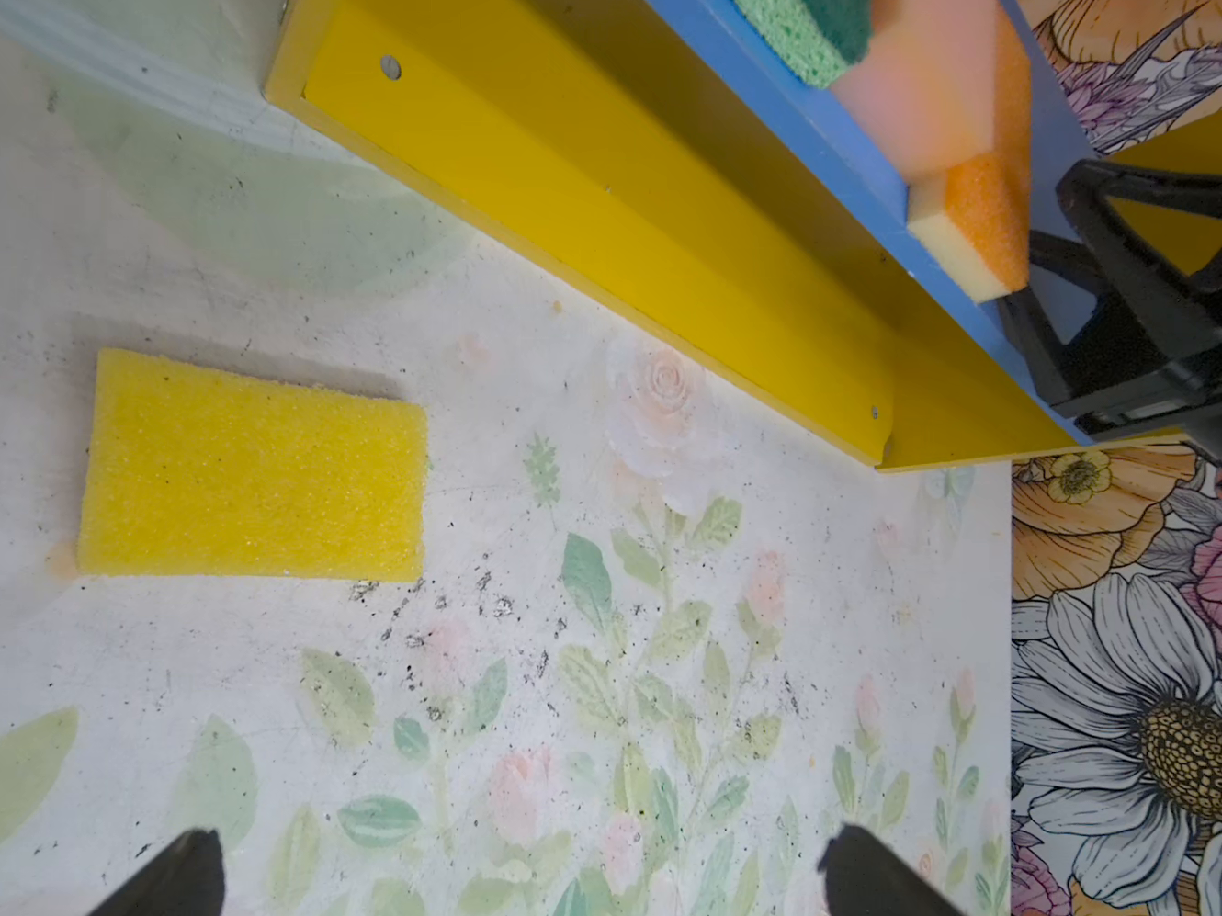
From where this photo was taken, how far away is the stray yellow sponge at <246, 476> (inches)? 8.7
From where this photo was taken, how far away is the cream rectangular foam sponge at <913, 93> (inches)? 8.5
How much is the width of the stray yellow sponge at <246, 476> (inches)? 2.5
